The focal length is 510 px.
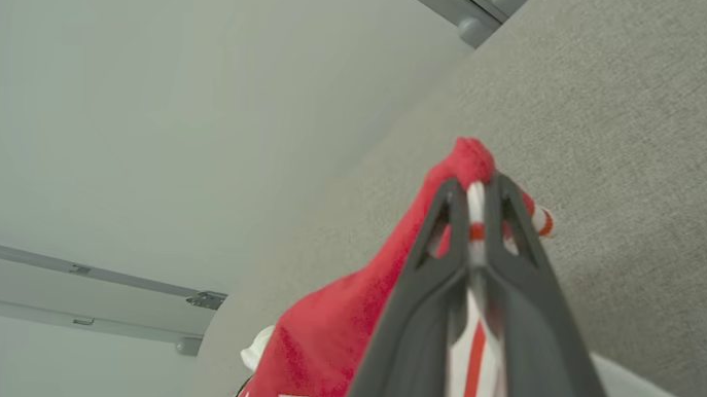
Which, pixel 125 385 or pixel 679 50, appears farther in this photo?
pixel 125 385

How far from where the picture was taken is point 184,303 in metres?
1.374

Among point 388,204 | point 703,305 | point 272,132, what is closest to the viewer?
point 703,305

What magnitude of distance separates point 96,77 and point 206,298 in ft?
2.310

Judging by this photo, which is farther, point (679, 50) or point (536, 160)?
point (536, 160)

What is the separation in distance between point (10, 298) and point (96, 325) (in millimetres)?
170

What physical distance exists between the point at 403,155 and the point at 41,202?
904mm

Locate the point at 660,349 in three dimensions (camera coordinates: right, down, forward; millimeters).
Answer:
(119, 60, 185)

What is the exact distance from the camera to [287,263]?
523 millimetres

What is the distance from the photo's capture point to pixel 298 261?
1.648ft

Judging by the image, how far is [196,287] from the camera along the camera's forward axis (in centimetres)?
135.1

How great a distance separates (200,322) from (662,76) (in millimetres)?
1315

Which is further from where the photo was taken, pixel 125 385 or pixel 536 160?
pixel 125 385

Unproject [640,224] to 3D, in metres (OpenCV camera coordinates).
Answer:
(0.126, 0.013, 0.207)

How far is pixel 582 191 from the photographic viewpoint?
23.8 cm

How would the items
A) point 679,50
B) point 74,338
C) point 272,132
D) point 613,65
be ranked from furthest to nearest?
point 74,338 > point 272,132 > point 613,65 > point 679,50

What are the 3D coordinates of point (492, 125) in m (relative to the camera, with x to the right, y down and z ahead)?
(0.089, -0.047, 0.318)

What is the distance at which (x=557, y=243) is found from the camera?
0.242 meters

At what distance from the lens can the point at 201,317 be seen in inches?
54.30

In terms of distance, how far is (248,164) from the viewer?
0.961 metres

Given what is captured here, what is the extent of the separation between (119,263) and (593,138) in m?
1.207

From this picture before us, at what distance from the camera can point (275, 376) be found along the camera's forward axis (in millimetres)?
227

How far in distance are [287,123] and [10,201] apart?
1.833ft
